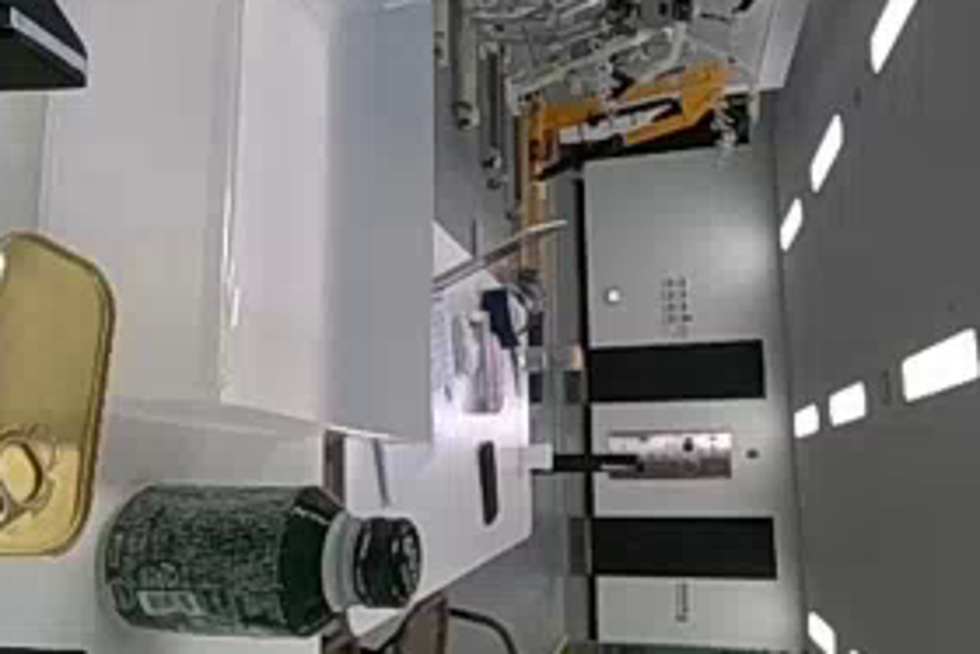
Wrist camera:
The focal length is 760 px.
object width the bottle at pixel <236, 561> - 0.061 meters.
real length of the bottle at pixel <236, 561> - 0.137 meters.
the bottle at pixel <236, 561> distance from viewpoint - 0.309 meters.
